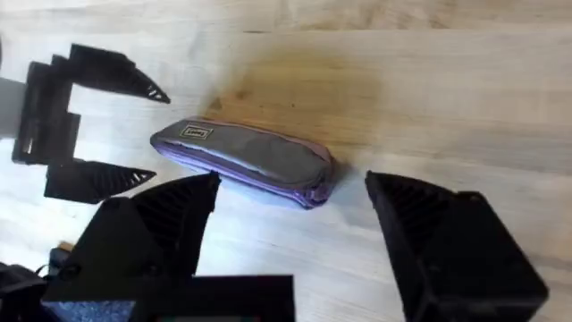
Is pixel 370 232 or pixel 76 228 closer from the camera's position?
pixel 370 232

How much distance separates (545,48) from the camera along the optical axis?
0.315 m

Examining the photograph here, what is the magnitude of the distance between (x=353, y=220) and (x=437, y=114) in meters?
0.151

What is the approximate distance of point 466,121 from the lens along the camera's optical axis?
1.121 feet

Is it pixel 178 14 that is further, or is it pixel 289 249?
pixel 178 14

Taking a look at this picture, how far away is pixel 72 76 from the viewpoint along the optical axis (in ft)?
1.092

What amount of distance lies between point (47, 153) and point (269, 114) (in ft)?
0.806

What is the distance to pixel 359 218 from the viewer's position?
0.384 m

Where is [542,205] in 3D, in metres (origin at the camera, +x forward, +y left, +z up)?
(0.315, -0.245, -0.047)

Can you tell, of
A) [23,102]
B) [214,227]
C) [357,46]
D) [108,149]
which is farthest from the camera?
[108,149]

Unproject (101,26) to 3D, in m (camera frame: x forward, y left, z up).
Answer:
(0.564, 0.326, 0.225)

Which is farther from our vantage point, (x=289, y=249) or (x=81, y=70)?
(x=289, y=249)

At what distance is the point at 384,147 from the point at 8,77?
755mm

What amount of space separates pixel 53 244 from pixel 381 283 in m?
0.583

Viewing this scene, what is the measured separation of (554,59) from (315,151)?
0.246 meters

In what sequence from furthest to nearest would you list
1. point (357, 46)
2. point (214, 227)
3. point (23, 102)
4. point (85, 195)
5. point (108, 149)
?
point (108, 149) > point (214, 227) > point (357, 46) > point (85, 195) > point (23, 102)

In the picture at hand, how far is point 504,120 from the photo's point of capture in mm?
328

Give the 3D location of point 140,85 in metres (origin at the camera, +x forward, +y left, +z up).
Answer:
(0.361, 0.165, 0.079)

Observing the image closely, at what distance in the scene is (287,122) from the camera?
422mm

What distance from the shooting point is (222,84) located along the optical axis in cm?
46.3

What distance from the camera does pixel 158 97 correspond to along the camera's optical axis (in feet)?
1.230

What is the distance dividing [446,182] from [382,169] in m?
0.067

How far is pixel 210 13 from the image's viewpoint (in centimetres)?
47.4
